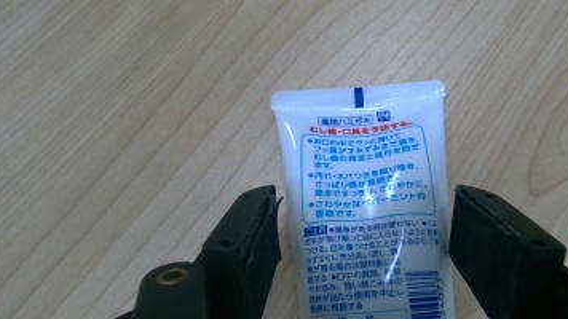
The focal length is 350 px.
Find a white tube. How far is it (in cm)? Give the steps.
Location: (362, 141)
Edges: (293, 239), (447, 231)
Apparent span = √((447 − 293)² + (239 − 231)²) = 154 px
Real span ≈ 4.9 cm
Depth = focal length × real span ÷ apparent span = 350 × 4.9 ÷ 154 = 11.1 cm
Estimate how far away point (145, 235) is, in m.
0.125
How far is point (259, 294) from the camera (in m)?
0.078
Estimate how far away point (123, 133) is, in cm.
13.0
